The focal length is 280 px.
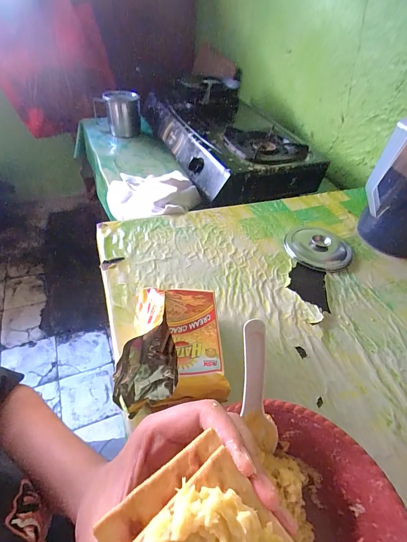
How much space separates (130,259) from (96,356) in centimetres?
83.0

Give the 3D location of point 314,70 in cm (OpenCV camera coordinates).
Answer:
(38.0, -68.6, 97.3)

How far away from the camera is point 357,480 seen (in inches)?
10.59

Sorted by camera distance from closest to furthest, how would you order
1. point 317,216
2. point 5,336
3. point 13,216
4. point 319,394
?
1. point 319,394
2. point 317,216
3. point 5,336
4. point 13,216

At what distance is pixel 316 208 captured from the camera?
2.302ft

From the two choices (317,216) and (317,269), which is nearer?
(317,269)

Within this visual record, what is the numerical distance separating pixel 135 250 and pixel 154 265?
56mm

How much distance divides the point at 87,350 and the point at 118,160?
770 millimetres

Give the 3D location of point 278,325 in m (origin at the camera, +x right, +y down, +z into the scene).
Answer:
(0.118, 0.086, 0.448)

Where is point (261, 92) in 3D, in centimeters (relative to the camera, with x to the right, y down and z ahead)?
(22.9, -70.0, 111.7)

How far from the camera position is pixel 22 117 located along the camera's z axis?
1308 mm

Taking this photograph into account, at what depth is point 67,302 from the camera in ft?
4.478

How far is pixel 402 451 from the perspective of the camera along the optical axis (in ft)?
1.117

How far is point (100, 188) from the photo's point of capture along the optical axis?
1.006m

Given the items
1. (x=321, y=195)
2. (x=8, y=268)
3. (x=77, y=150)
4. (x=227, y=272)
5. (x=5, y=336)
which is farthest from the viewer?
(x=8, y=268)

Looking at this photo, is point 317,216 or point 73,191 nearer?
point 317,216

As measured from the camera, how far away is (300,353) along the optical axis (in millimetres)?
416

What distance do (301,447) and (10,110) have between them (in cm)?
162.4

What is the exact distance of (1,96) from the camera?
1208 millimetres

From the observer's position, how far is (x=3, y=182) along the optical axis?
4.970 feet

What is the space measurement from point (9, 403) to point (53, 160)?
4.816 feet

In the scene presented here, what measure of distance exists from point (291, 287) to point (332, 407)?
0.200 metres

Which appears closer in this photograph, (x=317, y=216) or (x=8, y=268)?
(x=317, y=216)
